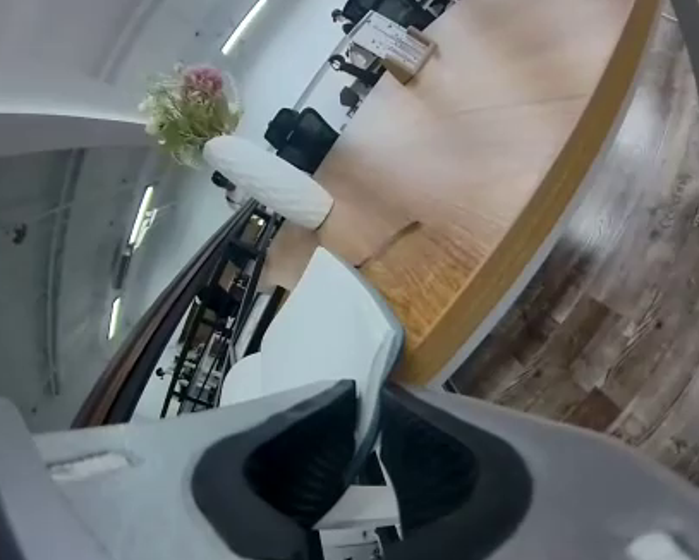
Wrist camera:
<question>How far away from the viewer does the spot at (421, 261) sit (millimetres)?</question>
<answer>138 millimetres.</answer>
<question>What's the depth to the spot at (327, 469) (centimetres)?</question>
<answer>That's 9.1 centimetres.</answer>
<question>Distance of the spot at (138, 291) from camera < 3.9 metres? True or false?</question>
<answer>false</answer>
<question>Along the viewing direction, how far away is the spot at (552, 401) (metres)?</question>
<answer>Estimated at 0.564 metres.</answer>
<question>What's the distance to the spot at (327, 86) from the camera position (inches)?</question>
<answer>The camera is 173.0 inches from the spot at (327, 86).</answer>
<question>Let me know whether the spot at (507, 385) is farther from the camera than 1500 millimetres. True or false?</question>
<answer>false</answer>
